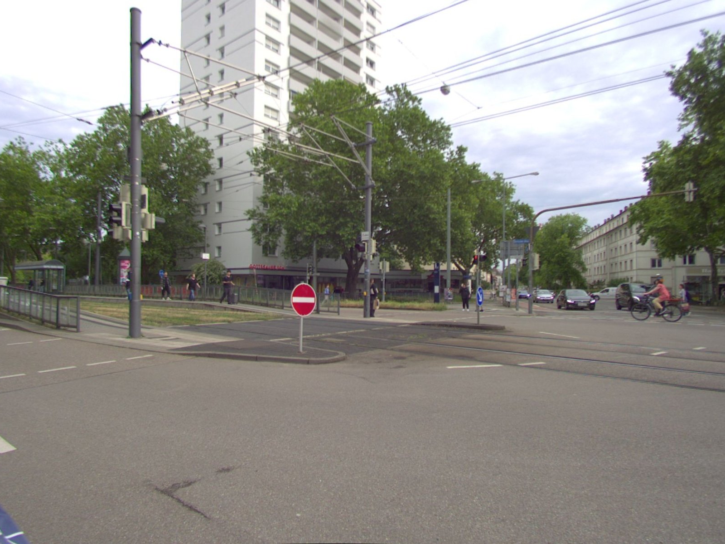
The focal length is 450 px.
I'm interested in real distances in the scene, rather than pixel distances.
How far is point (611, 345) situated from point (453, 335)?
3690 millimetres

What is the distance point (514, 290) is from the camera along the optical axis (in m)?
30.6

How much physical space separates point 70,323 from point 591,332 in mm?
16232

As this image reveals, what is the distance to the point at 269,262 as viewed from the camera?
54.2 m

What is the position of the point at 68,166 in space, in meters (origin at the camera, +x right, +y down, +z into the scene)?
(-34.88, -12.17, 51.65)

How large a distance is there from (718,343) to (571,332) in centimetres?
327

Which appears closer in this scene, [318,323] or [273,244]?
[318,323]

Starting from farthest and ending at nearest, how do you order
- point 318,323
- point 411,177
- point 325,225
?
1. point 325,225
2. point 411,177
3. point 318,323

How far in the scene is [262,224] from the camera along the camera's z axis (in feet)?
154

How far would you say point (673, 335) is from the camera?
13.2m

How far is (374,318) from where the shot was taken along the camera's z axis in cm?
1897

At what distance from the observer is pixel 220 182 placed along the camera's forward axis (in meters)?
56.3

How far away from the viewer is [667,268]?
76.6m

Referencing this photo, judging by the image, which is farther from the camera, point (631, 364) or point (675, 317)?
point (675, 317)

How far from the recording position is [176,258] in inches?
2433

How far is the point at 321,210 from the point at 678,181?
26.6 m

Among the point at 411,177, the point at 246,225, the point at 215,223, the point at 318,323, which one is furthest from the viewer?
the point at 215,223

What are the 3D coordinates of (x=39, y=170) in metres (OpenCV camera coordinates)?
(-43.77, -13.42, 58.69)

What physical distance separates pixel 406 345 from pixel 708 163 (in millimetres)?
43446

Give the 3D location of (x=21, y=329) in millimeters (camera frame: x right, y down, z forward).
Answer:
(-9893, 1619, 12572)

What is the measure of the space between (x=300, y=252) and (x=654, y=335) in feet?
118

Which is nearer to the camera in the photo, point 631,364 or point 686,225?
point 631,364

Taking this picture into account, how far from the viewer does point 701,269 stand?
219ft
